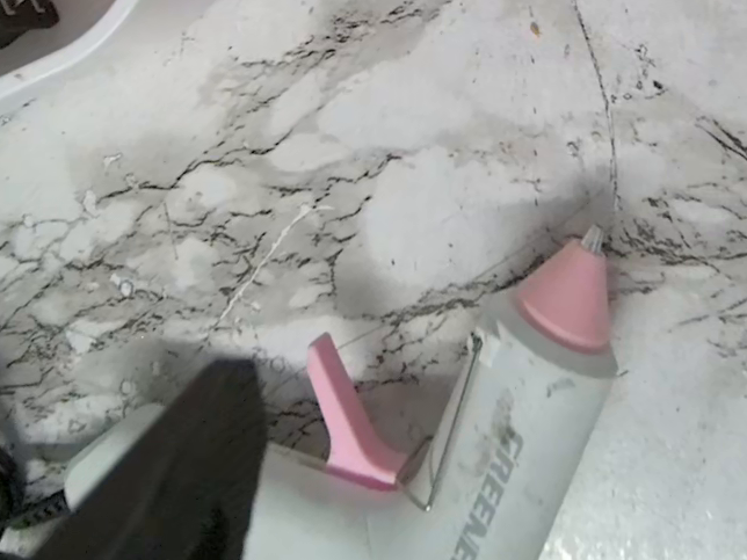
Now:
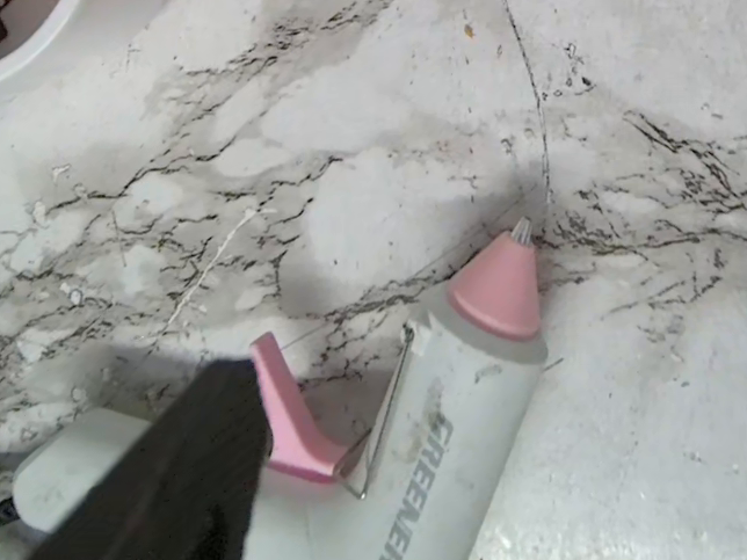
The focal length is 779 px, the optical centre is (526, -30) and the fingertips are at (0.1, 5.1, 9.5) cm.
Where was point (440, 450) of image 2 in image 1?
[509, 464]
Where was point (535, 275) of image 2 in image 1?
[605, 285]
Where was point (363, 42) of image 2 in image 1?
[425, 37]
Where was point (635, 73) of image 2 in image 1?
[709, 78]
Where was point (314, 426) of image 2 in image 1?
[372, 430]
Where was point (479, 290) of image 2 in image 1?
[549, 299]
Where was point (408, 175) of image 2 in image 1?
[470, 176]
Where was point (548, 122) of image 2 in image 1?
[616, 125]
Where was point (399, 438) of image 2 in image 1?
[466, 450]
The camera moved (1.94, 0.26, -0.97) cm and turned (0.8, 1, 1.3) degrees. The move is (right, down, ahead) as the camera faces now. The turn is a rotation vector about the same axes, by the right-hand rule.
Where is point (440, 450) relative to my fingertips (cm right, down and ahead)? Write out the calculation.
Same point in image 1: (509, 464)
Lens distortion: small
With the camera's turn undone = (509, 464) rotated by (-0.8, -1, -1.3) degrees = (507, 480)
Shift in x = 507 − 440 = 67 px
Pixels from centre = 507 − 526 = -19 px
Depth = (focal length × move right − pixels from centre × move ahead) / shift = (779 × 1.94 − (-19) × (-0.97)) / 67 = (1511.26 − 18.43) / 67 = 1492.83 / 67 = 22.3 cm
Right of the camera ≈ -2.4 cm
Down from the camera ≈ 12.9 cm
Offset = (right, down, depth) − fingertips = (-2.4, 12.9, 22.3) − (0.1, 5.1, 9.5) = (-2.5, 7.8, 12.8) cm
Is that point where the fingertips would close? no
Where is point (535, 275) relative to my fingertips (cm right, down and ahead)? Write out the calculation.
Same point in image 1: (605, 285)
Lens distortion: small
With the camera's turn undone = (605, 285) rotated by (-0.8, -1, -1.3) degrees = (599, 295)
Shift in x = 599 − 535 = 64 px
Pixels from centre = 599 − 526 = 73 px
Depth = (focal length × move right − pixels from centre × move ahead) / shift = (779 × 1.94 − 73 × (-0.97)) / 64 = (1511.26 − (-70.81)) / 64 = 1582.07 / 64 = 24.7 cm
Right of the camera ≈ 0.3 cm
Down from the camera ≈ 9.0 cm
Offset = (right, down, depth) − fingertips = (0.3, 9.0, 24.7) − (0.1, 5.1, 9.5) = (0.2, 3.9, 15.2) cm
Is that point where the fingertips would close? no
